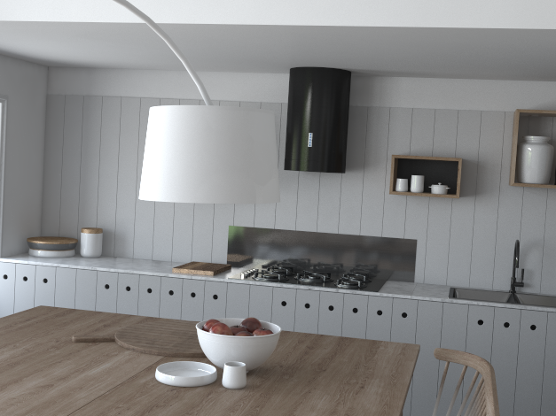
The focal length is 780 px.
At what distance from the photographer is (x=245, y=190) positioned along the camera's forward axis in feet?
7.67

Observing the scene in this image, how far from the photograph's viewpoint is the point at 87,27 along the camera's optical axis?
397 centimetres

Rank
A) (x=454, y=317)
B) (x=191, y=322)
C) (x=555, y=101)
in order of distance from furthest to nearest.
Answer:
1. (x=555, y=101)
2. (x=454, y=317)
3. (x=191, y=322)

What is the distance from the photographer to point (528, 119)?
16.8 ft

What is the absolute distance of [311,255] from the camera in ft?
18.1

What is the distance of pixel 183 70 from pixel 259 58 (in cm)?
106

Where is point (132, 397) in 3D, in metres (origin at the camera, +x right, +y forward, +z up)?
(-0.46, 2.51, -0.61)

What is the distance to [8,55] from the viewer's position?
5361 millimetres

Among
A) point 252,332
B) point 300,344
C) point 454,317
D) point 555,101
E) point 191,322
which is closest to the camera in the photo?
point 252,332

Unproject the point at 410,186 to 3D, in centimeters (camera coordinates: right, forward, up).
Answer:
(90, 533, 15)

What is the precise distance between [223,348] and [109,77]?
11.8ft

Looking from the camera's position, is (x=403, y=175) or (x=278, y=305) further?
(x=403, y=175)

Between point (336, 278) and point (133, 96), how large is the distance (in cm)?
202

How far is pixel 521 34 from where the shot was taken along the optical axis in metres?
3.46

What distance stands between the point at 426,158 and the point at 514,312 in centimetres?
112

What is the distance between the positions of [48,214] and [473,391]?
11.0 feet

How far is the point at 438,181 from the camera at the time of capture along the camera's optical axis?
17.3ft

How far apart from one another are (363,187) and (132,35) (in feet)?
6.59

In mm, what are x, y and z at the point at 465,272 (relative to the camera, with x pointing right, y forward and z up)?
(1271, 5273, -434)

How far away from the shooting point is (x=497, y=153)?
17.0 ft

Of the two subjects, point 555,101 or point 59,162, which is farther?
point 59,162

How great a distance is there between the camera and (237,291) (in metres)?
5.07

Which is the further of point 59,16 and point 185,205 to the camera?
point 185,205
